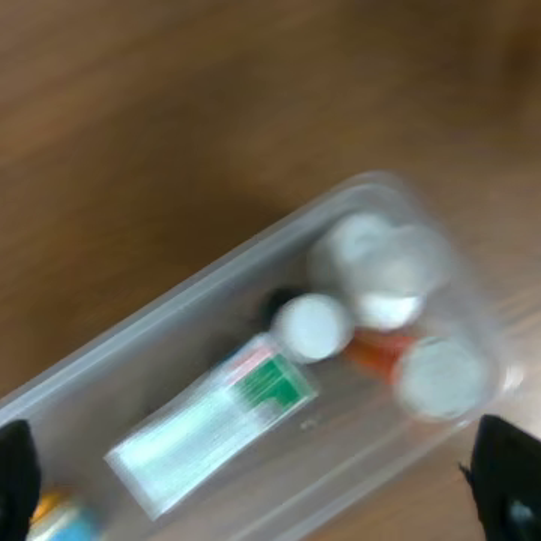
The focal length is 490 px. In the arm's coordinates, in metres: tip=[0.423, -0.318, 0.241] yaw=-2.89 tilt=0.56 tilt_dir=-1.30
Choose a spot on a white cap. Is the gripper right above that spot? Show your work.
White cap: at (313, 322)
Spot straight below the gripper: (261, 360)
Error right in the picture ≈ 0.024 m
Error up in the picture ≈ 0.024 m
Picture right, in the arm's axes = (cos(yaw), sin(yaw)) = (cos(-2.89), sin(-2.89)) = (-0.969, -0.249)
Picture up, in the arm's axes = (-sin(yaw), cos(yaw)) = (0.249, -0.969)
Move = error right * picture right + error up * picture up = 0.024 * (-0.969, -0.249) + 0.024 * (0.249, -0.969) = (-0.017, -0.029) m
New position = tip + move = (0.423, -0.318) + (-0.017, -0.029) = (0.406, -0.347) m
Distance to move = sqrt((-0.017)^2 + (-0.029)^2) = 0.034 m
Lined up (within 0.02 m)? 0.034 >= 0.02, so no
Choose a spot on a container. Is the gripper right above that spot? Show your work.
Container: at (346, 444)
Spot straight below the gripper: (261, 360)
Error right in the picture ≈ 0.059 m
Error up in the picture ≈ -0.060 m
Picture right, in the arm's axes = (cos(yaw), sin(yaw)) = (cos(-2.89), sin(-2.89)) = (-0.969, -0.249)
Picture up, in the arm's axes = (-sin(yaw), cos(yaw)) = (0.249, -0.969)
Move = error right * picture right + error up * picture up = 0.059 * (-0.969, -0.249) + (-0.060) * (0.249, -0.969) = (-0.072, 0.043) m
New position = tip + move = (0.423, -0.318) + (-0.072, 0.043) = (0.351, -0.275) m
Distance to move = sqrt((-0.072)^2 + 0.043^2) = 0.084 m
Lined up (within 0.02 m)? 0.084 >= 0.02, so no
